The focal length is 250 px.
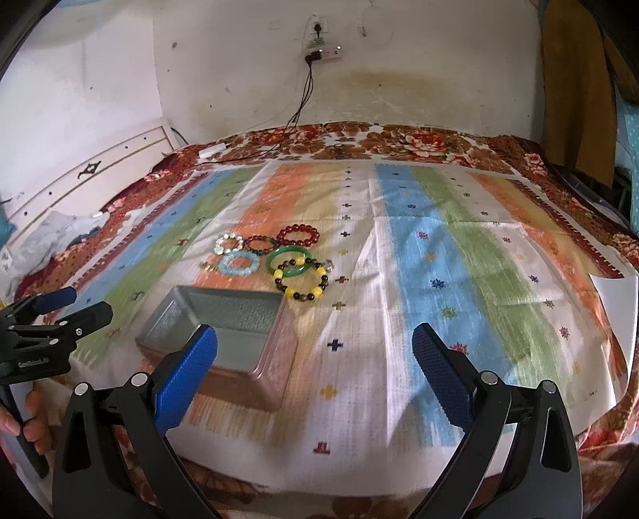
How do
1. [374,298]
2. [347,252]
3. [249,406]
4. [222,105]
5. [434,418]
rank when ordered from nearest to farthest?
[434,418] → [249,406] → [374,298] → [347,252] → [222,105]

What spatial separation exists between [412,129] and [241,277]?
99.1 centimetres

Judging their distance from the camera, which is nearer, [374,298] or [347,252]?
[374,298]

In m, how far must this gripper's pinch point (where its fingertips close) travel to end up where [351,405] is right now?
0.113

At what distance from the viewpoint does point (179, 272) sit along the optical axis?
1.224ft

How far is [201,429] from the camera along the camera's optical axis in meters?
0.174

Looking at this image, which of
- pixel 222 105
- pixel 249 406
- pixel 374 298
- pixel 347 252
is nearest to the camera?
pixel 249 406

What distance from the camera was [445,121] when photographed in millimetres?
911

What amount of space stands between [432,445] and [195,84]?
159.3 centimetres

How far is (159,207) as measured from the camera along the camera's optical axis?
2.099ft

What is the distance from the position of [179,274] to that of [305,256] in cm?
21.9

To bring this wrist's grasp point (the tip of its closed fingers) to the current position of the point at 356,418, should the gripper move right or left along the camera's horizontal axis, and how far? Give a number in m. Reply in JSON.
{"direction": "right", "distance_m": 0.031}

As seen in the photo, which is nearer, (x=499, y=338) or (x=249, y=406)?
(x=249, y=406)

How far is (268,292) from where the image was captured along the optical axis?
0.746 feet

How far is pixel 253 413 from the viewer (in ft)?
0.624

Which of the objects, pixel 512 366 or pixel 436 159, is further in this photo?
pixel 436 159

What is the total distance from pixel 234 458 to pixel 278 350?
11.3 centimetres

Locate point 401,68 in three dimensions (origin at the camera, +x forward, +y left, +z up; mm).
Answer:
(803, -373, 866)

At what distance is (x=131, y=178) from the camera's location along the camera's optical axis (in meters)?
0.888

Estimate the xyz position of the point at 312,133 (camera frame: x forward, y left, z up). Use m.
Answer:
(1.020, 0.031, 0.585)

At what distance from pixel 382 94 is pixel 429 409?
117.0 centimetres

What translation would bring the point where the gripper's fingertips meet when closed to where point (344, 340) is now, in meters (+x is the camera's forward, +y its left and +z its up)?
(0.124, -0.027, -0.048)

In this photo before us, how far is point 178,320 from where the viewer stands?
25.0 centimetres

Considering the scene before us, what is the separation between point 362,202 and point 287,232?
0.188 meters

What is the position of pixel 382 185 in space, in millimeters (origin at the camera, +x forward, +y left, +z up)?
(601, -166, 196)

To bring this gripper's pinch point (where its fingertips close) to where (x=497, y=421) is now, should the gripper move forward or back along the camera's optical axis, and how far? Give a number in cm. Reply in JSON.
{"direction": "back", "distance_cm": 8.6}

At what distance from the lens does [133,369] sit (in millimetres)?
219
